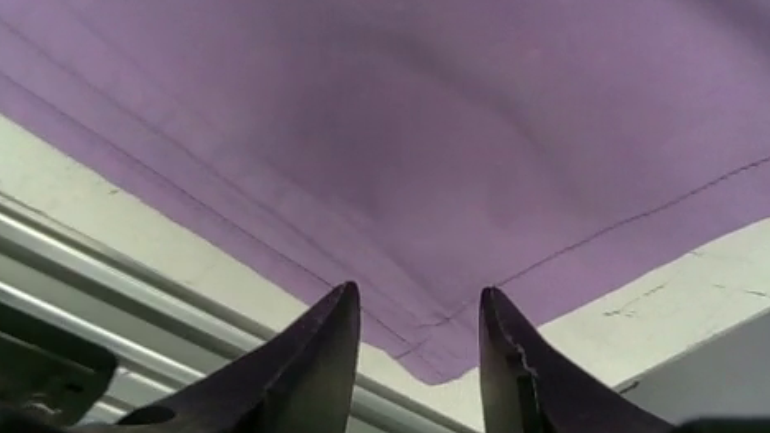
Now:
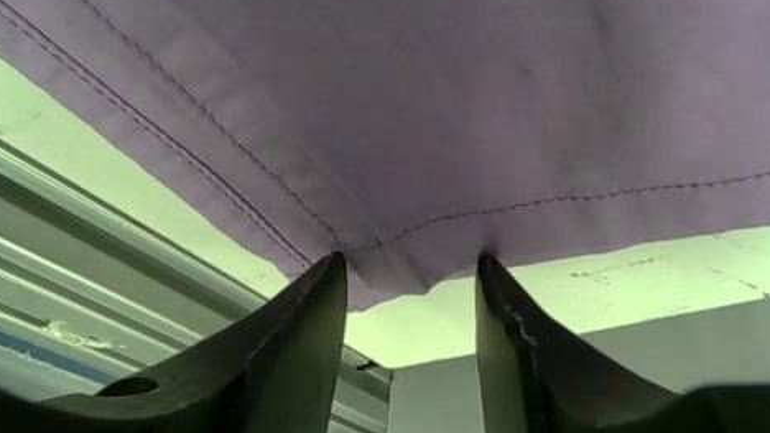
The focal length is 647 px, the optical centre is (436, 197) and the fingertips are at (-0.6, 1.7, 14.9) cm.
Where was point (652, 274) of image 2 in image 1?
[668, 300]
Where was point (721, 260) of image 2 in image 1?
[717, 275]
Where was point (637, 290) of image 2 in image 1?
[665, 318]
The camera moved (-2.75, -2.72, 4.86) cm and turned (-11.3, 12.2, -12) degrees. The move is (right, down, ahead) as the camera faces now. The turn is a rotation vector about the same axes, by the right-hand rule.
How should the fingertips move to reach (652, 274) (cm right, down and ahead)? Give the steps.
Same point in image 1: (668, 300)
Lens distortion: small
Corrected for the turn = (668, 300) rotated by (11.3, -12.2, 12) degrees = (508, 199)
Shift in x = 508 - 652 = -144 px
Pixels from centre = 508 - 436 = 72 px
Depth = (focal length * move right - pixels from centre * move ahead) / shift = (647 * (-2.75) - 72 * 4.86) / (-144) = (-1779.25 - 349.92) / (-144) = -2129.17 / (-144) = 14.8 cm
Right of the camera = (x - centre x) * depth / focal length = (652 - 436) * 14.8 / 647 = 4.9 cm
Down from the camera = (y - centre y) * depth / focal length = (274 - 197) * 14.8 / 647 = 1.8 cm
From the fingertips = (right, down, depth) - fingertips = (4.9, 1.8, 14.8) - (-0.6, 1.7, 14.9) = (5.5, 0.1, -0.1) cm
Between the fingers? no
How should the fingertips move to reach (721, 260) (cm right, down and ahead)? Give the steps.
Same point in image 1: (717, 275)
Lens distortion: small
Corrected for the turn = (717, 275) rotated by (11.3, -12.2, 12) degrees = (556, 185)
Shift in x = 556 - 721 = -165 px
Pixels from centre = 556 - 436 = 120 px
Depth = (focal length * move right - pixels from centre * move ahead) / shift = (647 * (-2.75) - 120 * 4.86) / (-165) = (-1779.25 - 583.2) / (-165) = -2362.45 / (-165) = 14.3 cm
Right of the camera = (x - centre x) * depth / focal length = (721 - 436) * 14.3 / 647 = 6.3 cm
Down from the camera = (y - centre y) * depth / focal length = (260 - 197) * 14.3 / 647 = 1.4 cm
From the fingertips = (right, down, depth) - fingertips = (6.3, 1.4, 14.3) - (-0.6, 1.7, 14.9) = (6.9, -0.3, -0.6) cm
Between the fingers? no
